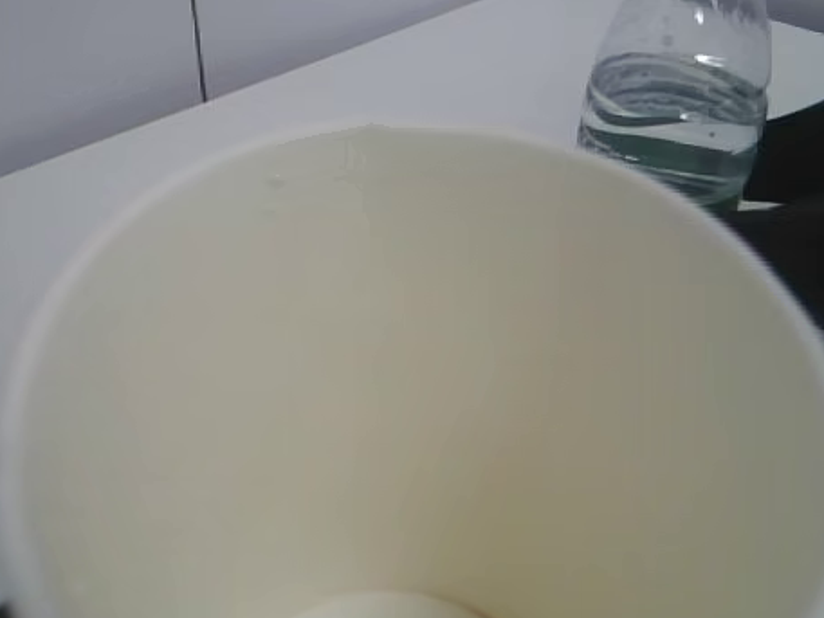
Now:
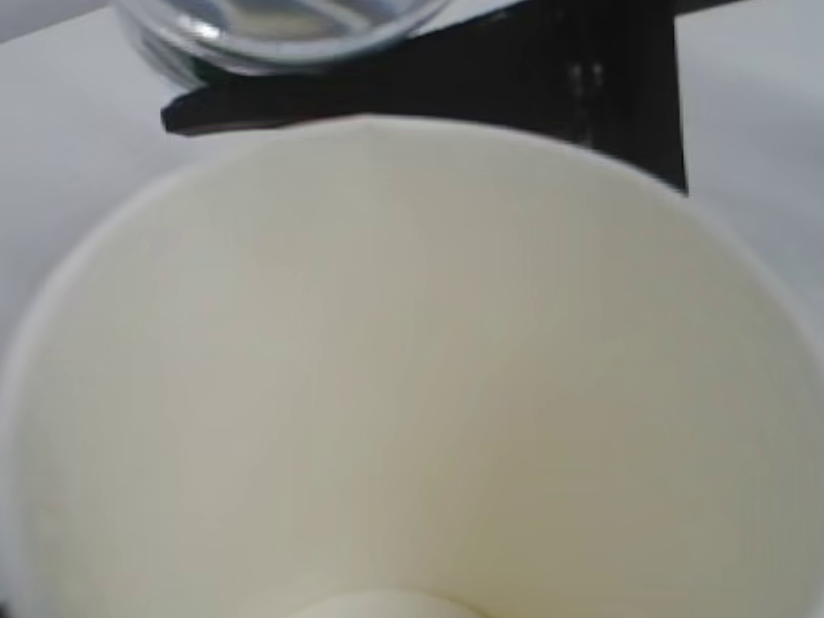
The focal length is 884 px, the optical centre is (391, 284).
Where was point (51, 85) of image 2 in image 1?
[85, 205]
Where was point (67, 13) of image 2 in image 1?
[101, 134]
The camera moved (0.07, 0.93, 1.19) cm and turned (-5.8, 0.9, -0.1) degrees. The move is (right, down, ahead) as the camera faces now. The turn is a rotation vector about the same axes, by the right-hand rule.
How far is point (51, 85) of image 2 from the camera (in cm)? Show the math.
In image 1: (85, 205)
Lens distortion: small
Corrected for the turn = (85, 205) rotated by (5.8, -0.9, 0.1) degrees = (65, 112)
Shift in y = 112 - 85 = 27 px
Pixels from centre = 112 - 284 = -172 px
Depth = (focal length × move down - pixels from centre × move ahead) / shift = (884 × 0.93 - (-172) × 1.19) / 27 = (822.12 - (-204.68)) / 27 = 1026.8 / 27 = 38.0 cm
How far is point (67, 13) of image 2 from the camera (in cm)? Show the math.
In image 1: (101, 134)
Lens distortion: small
Corrected for the turn = (101, 134) rotated by (5.8, -0.9, 0.1) degrees = (79, 38)
Shift in y = 38 - 13 = 25 px
Pixels from centre = 38 - 284 = -246 px
Depth = (focal length × move down - pixels from centre × move ahead) / shift = (884 × 0.93 - (-246) × 1.19) / 25 = (822.12 - (-292.74)) / 25 = 1114.86 / 25 = 44.6 cm
